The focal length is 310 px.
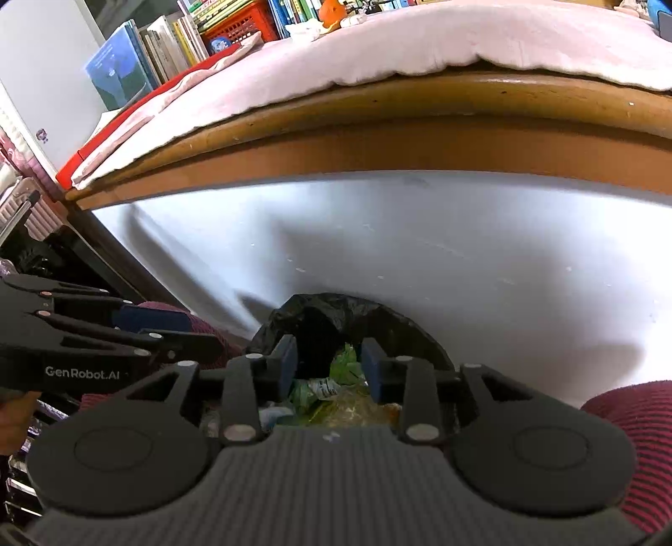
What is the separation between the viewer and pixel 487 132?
140 mm

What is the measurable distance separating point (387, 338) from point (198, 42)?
88.8 centimetres

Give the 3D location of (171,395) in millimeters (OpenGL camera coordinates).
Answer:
(-40, -31, -66)

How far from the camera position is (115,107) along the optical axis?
0.585 meters

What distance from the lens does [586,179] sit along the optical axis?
0.131 m

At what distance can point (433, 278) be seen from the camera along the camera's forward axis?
30.6 centimetres

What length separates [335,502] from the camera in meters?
0.039

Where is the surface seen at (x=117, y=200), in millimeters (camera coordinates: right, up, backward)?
(-381, 121, -448)

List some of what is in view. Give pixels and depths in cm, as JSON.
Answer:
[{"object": "book spines", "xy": [168, 46], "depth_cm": 57.7}, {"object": "white wrapper scrap", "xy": [326, 389], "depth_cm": 38.5}]

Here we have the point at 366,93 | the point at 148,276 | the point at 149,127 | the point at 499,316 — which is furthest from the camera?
the point at 148,276

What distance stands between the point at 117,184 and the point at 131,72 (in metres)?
0.371

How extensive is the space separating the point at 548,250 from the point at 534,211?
4.2cm

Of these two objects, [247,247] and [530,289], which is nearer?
[530,289]

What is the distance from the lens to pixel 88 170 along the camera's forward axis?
0.360 m

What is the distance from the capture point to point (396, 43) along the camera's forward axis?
0.164 m

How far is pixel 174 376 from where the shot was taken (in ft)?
0.257

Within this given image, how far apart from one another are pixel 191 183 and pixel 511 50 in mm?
320

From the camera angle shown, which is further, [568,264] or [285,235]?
[285,235]
